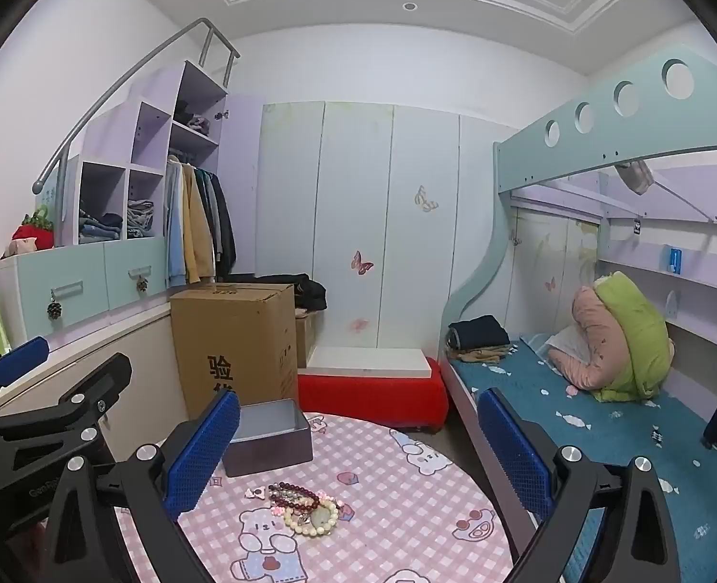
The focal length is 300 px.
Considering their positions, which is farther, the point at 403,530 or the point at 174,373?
the point at 174,373

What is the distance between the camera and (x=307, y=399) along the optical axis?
1.416 m

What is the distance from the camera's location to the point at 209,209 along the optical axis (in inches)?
51.93

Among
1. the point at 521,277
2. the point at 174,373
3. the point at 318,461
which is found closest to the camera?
the point at 318,461

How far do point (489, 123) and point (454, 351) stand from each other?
4.573 feet

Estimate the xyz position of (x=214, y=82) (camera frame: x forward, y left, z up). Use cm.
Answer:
(121.0, 80.4, 119.0)

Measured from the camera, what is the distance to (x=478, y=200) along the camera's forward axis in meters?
1.583

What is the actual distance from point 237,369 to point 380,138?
1.403 meters

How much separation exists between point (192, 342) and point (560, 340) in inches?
69.49

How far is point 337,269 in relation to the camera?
5.515ft

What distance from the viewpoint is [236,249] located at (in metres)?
1.585

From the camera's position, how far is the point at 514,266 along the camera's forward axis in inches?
64.29

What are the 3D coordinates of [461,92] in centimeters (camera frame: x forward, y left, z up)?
(147.2, -63.8, 125.6)

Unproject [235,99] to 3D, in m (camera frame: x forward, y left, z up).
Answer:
(1.409, 0.743, 1.171)

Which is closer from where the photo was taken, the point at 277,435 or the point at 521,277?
the point at 277,435

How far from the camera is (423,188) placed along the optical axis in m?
1.585

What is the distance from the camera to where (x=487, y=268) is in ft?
5.335

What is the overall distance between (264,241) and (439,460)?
1521 millimetres

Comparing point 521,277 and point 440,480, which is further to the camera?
point 521,277

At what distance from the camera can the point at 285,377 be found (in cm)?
113.1

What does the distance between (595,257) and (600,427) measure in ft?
4.386

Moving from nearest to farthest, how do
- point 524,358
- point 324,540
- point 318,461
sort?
point 324,540 < point 318,461 < point 524,358

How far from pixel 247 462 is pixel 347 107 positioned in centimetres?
176.4
